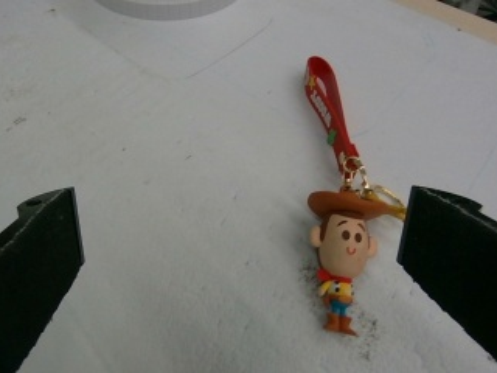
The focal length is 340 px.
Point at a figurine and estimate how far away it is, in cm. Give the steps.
Pixel: (342, 240)
Edges: (323, 300), (352, 191)
Apparent span = sqrt((352 - 323)^2 + (300 - 191)^2) = 113 px
Real span: about 5.7 cm
Distance = focal length * real span / apparent span = 340 * 5.7 / 113 = 17.2 cm
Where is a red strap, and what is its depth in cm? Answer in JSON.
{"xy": [320, 87], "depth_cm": 23.8}
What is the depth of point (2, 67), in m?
0.27
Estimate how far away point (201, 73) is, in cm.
27.1
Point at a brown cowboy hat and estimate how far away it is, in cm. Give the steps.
Pixel: (328, 202)
Edges: (308, 202), (388, 208)
Apparent span = sqrt((388 - 308)^2 + (208 - 202)^2) = 80 px
Real span: about 4.0 cm
Distance = focal length * real span / apparent span = 340 * 4.0 / 80 = 17.0 cm
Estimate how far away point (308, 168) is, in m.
0.22
